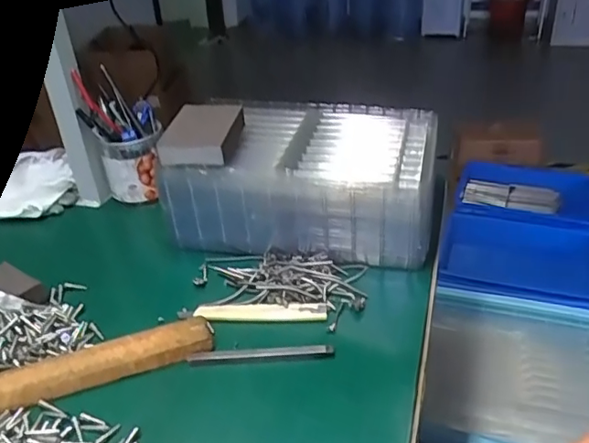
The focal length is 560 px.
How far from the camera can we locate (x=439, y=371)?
0.785 meters

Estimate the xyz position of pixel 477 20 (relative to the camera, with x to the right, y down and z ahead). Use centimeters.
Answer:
(88.3, -96.7, 269.7)

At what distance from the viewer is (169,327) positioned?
491mm

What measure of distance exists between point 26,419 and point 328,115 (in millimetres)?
419

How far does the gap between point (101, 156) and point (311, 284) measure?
304mm

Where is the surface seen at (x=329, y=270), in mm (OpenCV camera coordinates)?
(35, 49, 558)

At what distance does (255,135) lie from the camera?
0.605 m

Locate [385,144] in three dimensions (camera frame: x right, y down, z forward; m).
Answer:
(0.108, -0.092, 0.664)

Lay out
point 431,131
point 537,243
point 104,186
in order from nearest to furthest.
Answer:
point 431,131
point 104,186
point 537,243

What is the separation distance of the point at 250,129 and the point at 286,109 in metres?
0.051

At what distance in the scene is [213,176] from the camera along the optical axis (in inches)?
21.55

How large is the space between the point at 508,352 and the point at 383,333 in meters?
0.408

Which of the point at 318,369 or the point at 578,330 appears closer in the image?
the point at 318,369

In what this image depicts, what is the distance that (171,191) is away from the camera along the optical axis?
572 millimetres

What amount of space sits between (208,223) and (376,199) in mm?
178

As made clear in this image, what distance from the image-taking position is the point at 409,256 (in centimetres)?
55.6

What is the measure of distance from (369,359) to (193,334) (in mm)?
152

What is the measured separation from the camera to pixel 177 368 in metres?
0.467

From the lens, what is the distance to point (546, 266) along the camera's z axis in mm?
1554

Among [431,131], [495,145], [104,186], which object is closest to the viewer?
[431,131]

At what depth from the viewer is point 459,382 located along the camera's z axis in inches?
30.42

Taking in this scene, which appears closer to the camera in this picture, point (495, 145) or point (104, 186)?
point (104, 186)
